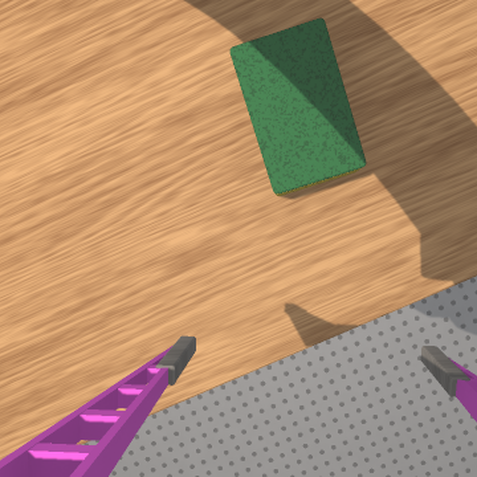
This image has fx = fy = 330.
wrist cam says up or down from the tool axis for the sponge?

Up

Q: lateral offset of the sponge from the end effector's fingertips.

0.1 inches to the left

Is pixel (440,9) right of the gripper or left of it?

Right

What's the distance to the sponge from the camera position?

9.8 inches

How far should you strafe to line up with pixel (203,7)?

3.2 inches to the left

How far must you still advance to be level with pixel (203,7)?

5.7 inches

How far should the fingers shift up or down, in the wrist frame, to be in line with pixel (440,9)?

8.9 inches up

